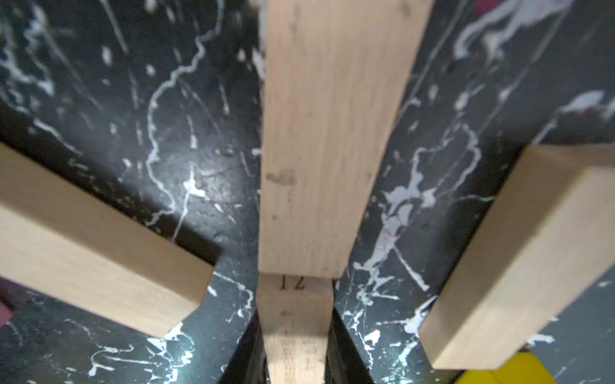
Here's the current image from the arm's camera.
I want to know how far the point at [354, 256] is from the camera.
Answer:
Approximately 7.6 cm.
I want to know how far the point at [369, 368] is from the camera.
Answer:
Approximately 12.2 cm.
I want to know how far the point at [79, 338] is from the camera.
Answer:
Approximately 10.1 cm.
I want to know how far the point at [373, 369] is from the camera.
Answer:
Approximately 12.3 cm.
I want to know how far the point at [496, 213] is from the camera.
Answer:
Approximately 6.4 cm.
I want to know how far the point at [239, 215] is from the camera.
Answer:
Approximately 6.7 cm.
